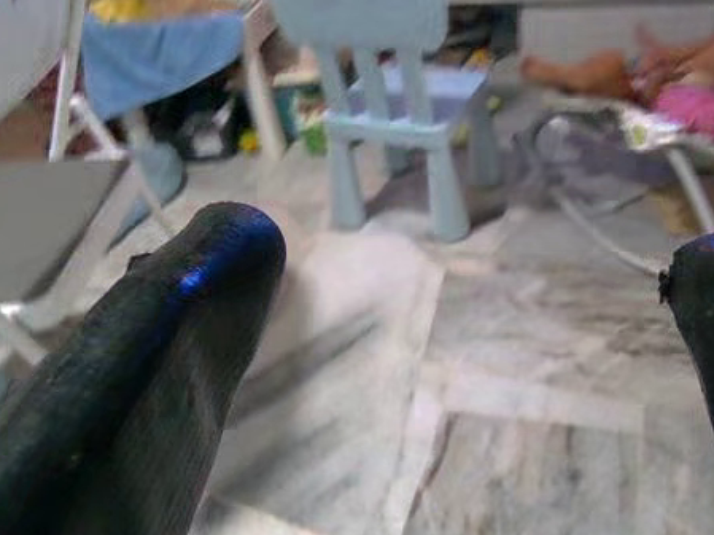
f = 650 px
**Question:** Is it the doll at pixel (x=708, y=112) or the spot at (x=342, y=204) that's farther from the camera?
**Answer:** the spot at (x=342, y=204)

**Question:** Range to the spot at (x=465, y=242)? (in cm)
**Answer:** 133.5 centimeters

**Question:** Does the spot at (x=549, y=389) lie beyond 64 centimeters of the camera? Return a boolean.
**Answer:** true

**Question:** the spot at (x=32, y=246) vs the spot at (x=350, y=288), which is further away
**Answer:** the spot at (x=350, y=288)

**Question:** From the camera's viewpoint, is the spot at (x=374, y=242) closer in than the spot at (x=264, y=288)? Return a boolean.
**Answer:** false

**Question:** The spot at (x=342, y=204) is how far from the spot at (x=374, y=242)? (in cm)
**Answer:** 11.3 centimeters

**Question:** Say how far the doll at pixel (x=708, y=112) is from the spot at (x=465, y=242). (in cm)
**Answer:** 52.3 centimeters

